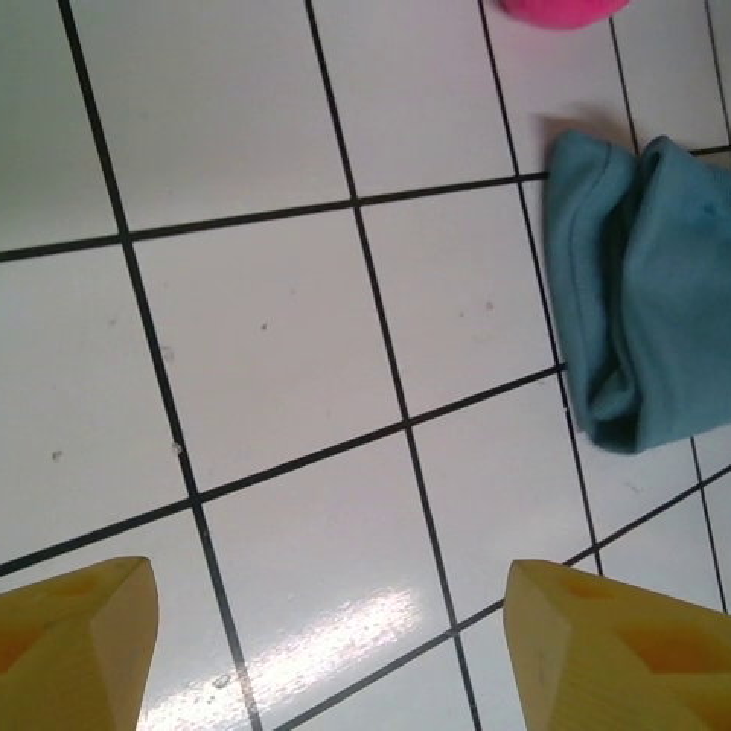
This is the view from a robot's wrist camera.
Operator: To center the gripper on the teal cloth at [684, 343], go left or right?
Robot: Right.
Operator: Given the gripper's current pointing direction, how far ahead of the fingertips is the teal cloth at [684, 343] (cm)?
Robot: Around 22.5 centimeters.
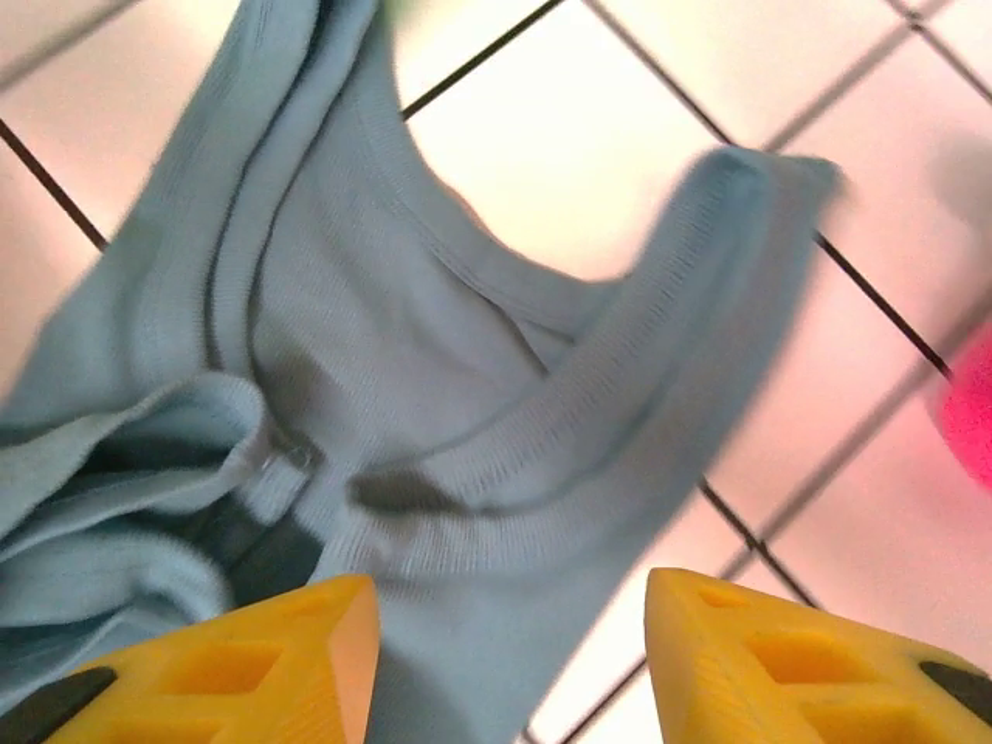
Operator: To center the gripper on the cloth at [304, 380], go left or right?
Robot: Left.
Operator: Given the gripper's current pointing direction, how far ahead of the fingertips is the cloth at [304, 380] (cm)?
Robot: Around 11.7 centimeters.
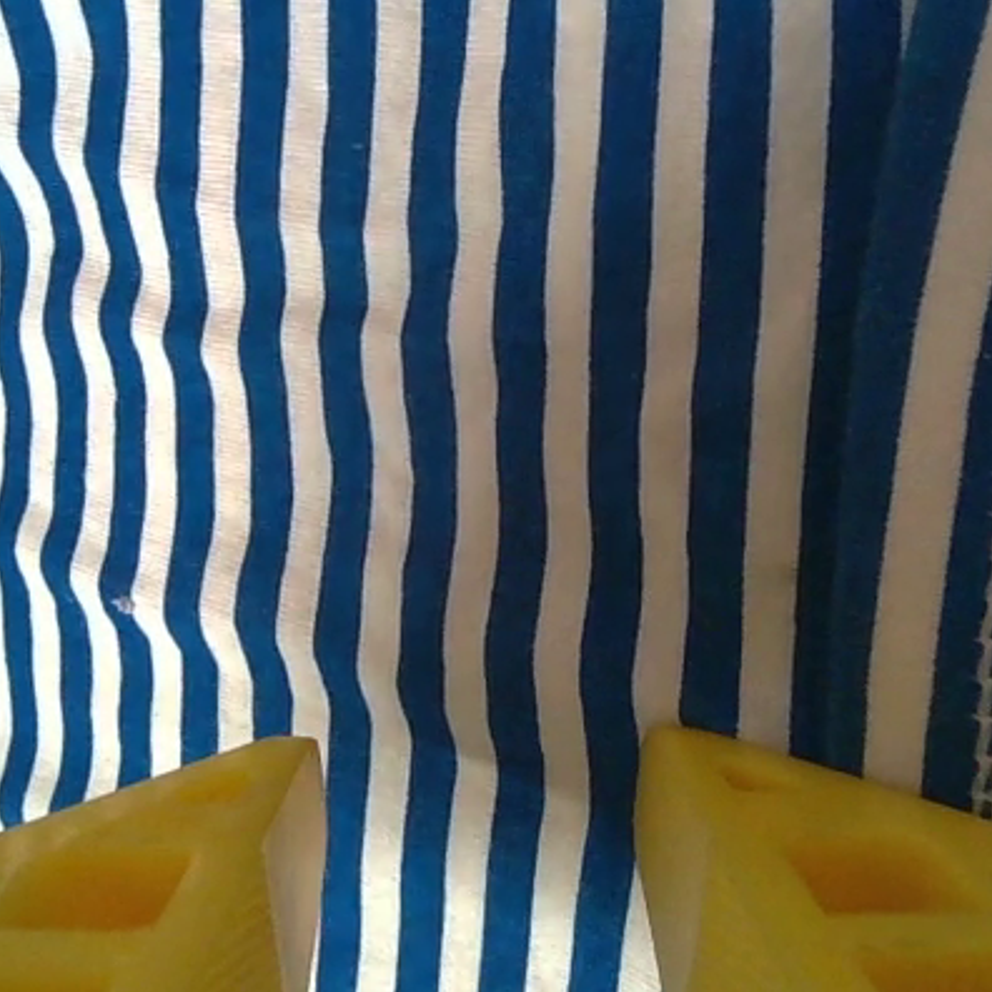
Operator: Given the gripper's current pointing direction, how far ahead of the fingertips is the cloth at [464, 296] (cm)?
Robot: Around 2.5 centimeters.
